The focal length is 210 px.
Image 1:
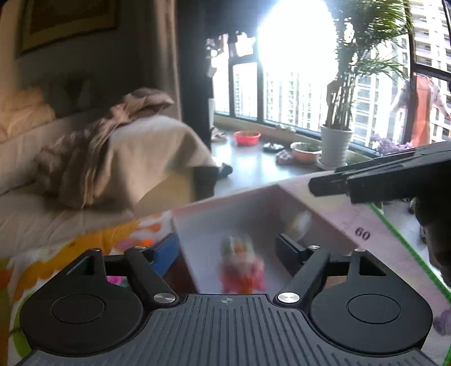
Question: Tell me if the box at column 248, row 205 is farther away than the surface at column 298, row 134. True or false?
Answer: false

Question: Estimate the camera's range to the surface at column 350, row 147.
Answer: Close to 1.8 m.

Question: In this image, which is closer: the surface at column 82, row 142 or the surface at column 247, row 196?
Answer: That would be the surface at column 247, row 196.

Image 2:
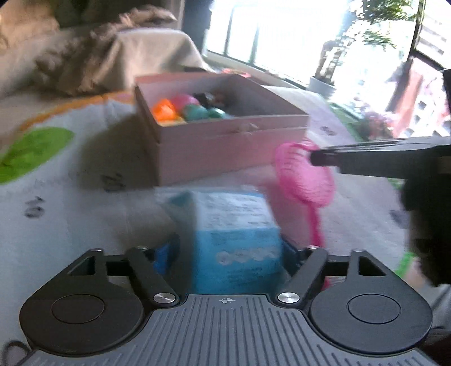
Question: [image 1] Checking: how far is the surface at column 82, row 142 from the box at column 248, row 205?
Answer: Somewhere around 0.6 m.

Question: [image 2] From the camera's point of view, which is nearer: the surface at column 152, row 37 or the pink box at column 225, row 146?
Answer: The pink box at column 225, row 146 is closer.

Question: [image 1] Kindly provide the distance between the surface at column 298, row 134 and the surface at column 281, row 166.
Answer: Estimated: 0.7 m.

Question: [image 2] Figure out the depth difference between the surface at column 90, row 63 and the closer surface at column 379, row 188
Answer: Depth difference is 0.2 m.

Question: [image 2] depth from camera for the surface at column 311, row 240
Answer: I'd estimate 0.2 m.

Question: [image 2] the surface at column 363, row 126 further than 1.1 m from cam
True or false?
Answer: true

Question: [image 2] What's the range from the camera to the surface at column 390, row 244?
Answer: Looks like 0.2 m.

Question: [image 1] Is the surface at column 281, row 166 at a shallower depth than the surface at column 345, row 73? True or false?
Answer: false

